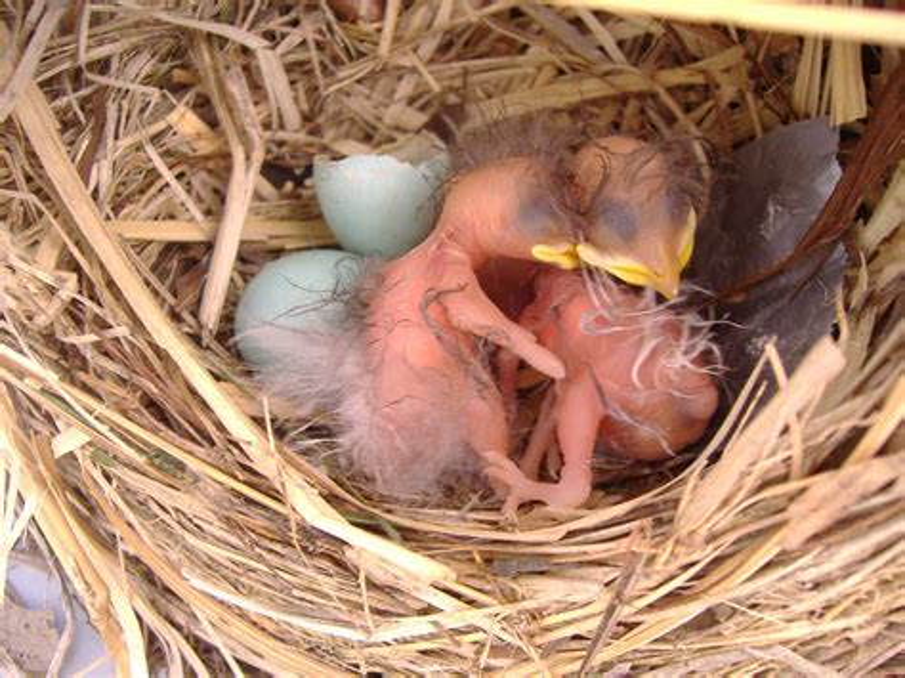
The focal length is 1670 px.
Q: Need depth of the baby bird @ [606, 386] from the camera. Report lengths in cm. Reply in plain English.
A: 27.9 cm.
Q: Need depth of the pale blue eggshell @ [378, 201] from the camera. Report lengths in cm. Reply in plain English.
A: 30.0 cm.
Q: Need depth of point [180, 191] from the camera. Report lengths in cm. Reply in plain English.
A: 31.2 cm.
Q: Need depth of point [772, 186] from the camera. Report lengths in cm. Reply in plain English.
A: 28.8 cm.
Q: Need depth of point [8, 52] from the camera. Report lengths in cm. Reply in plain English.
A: 28.5 cm.
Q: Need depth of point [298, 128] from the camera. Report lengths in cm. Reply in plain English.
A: 32.7 cm.
